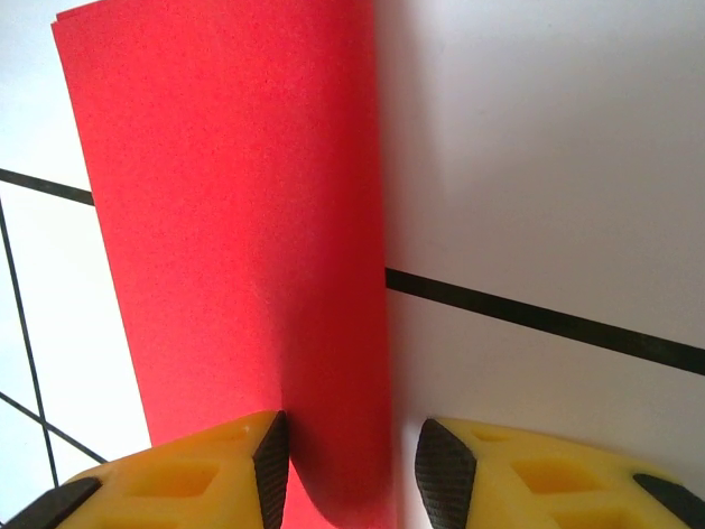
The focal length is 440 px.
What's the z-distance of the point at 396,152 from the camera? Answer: About 2.7 inches.
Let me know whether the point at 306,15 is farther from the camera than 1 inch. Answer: Yep.
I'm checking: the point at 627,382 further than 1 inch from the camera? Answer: Yep.
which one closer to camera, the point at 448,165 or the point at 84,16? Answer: The point at 448,165.
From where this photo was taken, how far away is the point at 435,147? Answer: About 2.6 inches.
